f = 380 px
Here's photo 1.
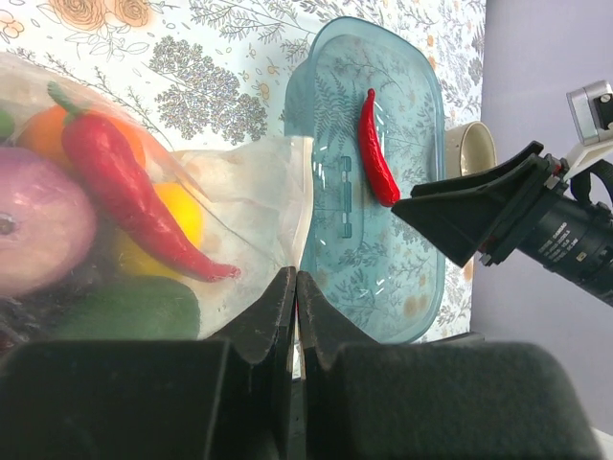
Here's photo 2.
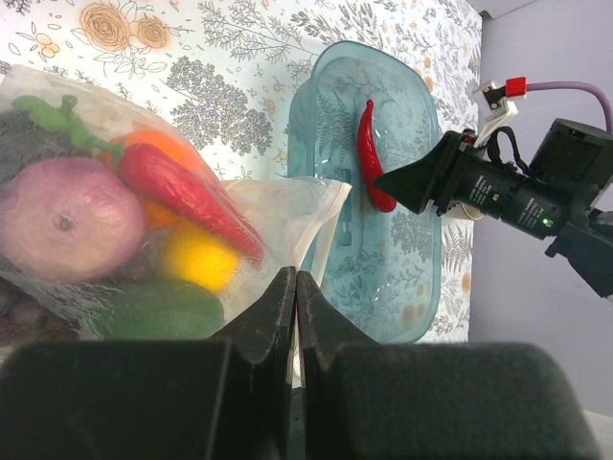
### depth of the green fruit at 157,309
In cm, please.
Relative to the camera, the green fruit at 157,309 sits at a depth of 24.2 centimeters.

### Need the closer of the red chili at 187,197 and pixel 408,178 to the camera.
Between pixel 408,178 and the red chili at 187,197, the nearer to the camera turns out to be the red chili at 187,197.

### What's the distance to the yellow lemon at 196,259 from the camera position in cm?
In this image, the depth of the yellow lemon at 196,259 is roughly 27.4 centimeters.

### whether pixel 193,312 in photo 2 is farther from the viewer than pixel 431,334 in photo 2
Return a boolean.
False

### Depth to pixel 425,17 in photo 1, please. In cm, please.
Along the camera's viewing axis, pixel 425,17 in photo 1 is 61.3 centimeters out.

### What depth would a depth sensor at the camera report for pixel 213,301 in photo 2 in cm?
The z-distance from the camera to pixel 213,301 in photo 2 is 27.1 centimeters.

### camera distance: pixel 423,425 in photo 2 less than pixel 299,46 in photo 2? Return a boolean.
True

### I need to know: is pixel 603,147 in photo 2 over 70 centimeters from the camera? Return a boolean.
False

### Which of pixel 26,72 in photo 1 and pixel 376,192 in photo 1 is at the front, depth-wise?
Comparing pixel 26,72 in photo 1 and pixel 376,192 in photo 1, the smaller distance from the camera belongs to pixel 26,72 in photo 1.

